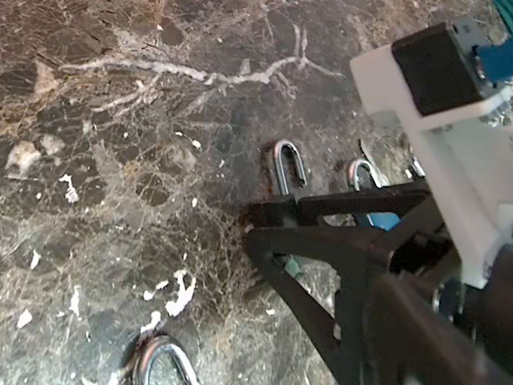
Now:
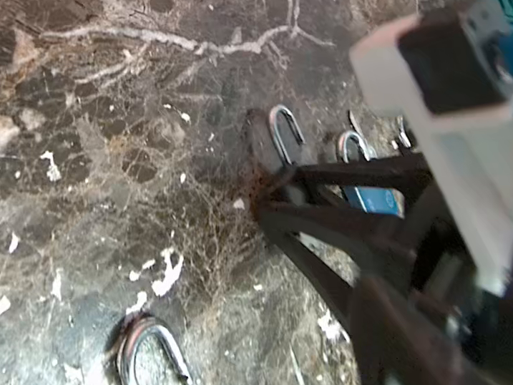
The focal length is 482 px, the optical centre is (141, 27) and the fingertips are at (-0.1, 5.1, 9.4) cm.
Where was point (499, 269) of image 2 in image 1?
[481, 264]
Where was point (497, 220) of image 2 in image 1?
[479, 222]
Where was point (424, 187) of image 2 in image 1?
[417, 204]
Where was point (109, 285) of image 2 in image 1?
[124, 303]
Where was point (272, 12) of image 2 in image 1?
[280, 44]
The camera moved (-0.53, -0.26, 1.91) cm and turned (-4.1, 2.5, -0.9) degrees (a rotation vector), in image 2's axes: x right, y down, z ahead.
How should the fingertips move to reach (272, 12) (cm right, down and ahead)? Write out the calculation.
Same point in image 1: (280, 44)
Lens distortion: small
Corrected for the turn = (280, 44) rotated by (4.1, -2.5, 0.9) degrees = (257, 11)
Shift in x = 257 − 272 = -15 px
Pixels from centre = 257 − 141 = 116 px
Depth = (focal length × move right − pixels from centre × move ahead) ÷ shift = (482 × (-0.53) − 116 × 1.91) ÷ (-15) = (-255.46 − 221.56) ÷ (-15) = -477.02 ÷ (-15) = 31.8 cm
Right of the camera = (x − centre x) × depth ÷ focal length = (272 − 141) × 31.8 ÷ 482 = 8.6 cm
Down from the camera = (y − centre y) × depth ÷ focal length = (12 − 27) × 31.8 ÷ 482 = -1.0 cm
From the fingertips = (right, down, depth) − fingertips = (8.6, -1.0, 31.8) − (-0.1, 5.1, 9.4) = (8.7, -6.1, 22.4) cm
Would closing now pinch that exact spot? no
